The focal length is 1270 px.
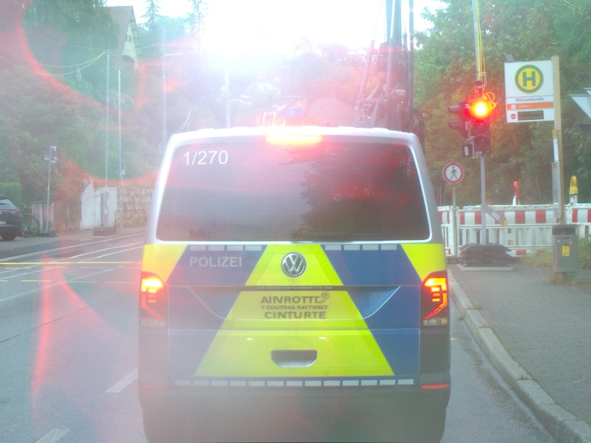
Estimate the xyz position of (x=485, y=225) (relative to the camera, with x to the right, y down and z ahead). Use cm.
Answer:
(365, 8, 2427)

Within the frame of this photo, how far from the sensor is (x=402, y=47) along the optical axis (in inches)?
2241

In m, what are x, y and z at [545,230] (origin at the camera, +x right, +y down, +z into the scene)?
(4.75, 0.17, 24.03)

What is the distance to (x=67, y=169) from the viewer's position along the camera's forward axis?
4334 cm

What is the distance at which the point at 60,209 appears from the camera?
40.5 metres

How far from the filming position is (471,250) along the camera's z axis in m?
22.6

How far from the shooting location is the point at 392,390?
703cm

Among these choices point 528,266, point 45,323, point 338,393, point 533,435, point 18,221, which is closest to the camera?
point 338,393

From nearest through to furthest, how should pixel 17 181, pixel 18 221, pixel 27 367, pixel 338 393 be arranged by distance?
pixel 338 393, pixel 27 367, pixel 18 221, pixel 17 181

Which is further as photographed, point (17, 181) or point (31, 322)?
point (17, 181)

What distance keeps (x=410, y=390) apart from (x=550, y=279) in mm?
13780

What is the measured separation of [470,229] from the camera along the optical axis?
950 inches

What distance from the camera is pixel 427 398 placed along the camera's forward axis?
22.8ft

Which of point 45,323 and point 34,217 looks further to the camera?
point 34,217

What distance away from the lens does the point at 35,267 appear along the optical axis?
25008 mm

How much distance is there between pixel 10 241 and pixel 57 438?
2754 cm

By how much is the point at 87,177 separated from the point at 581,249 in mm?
28395

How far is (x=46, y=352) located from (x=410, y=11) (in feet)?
155

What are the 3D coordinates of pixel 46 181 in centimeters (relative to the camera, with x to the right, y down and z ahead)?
(-838, -135, 4257)

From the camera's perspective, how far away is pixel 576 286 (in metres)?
18.5

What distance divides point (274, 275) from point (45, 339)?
23.1ft

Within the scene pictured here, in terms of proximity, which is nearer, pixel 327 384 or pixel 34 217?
pixel 327 384

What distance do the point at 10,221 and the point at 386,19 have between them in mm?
25964
